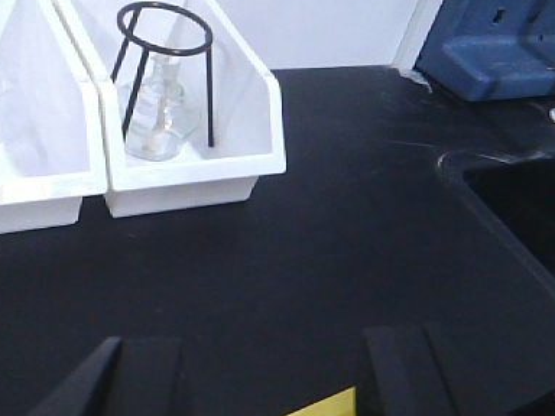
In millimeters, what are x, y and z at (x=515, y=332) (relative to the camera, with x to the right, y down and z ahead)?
(207, 109, 624)

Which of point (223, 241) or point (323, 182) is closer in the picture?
point (223, 241)

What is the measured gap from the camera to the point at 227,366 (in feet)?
1.697

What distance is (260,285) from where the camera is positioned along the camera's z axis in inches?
23.06

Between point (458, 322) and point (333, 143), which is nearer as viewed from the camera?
point (458, 322)

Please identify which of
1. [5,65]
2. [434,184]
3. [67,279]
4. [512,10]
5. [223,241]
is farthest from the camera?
[512,10]

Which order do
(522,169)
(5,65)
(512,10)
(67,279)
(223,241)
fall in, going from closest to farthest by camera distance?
(67,279) → (223,241) → (5,65) → (522,169) → (512,10)

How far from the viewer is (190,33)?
2.048 ft

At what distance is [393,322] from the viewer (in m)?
0.594

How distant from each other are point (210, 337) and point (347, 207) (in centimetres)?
22.3

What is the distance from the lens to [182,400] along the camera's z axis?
0.344 feet

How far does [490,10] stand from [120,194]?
0.583m

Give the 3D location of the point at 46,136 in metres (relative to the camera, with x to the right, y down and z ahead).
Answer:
(-0.197, -0.061, 0.609)

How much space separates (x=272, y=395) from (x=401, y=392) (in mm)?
426

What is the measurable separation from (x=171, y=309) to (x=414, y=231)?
0.877 feet

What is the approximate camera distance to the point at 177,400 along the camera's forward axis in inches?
4.02

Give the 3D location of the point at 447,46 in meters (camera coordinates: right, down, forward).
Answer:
(0.216, -0.206, 0.908)

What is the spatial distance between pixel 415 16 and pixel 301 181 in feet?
1.075

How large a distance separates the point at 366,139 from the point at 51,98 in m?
0.353

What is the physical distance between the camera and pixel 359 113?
829 millimetres

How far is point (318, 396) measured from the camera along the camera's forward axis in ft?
1.702

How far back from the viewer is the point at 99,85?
0.538m

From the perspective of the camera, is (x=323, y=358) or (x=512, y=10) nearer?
(x=323, y=358)
